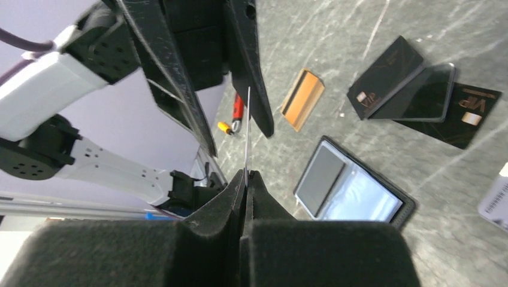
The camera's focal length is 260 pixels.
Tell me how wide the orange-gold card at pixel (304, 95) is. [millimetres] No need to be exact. approximately 88 millimetres
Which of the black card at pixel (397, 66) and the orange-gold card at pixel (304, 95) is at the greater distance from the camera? the orange-gold card
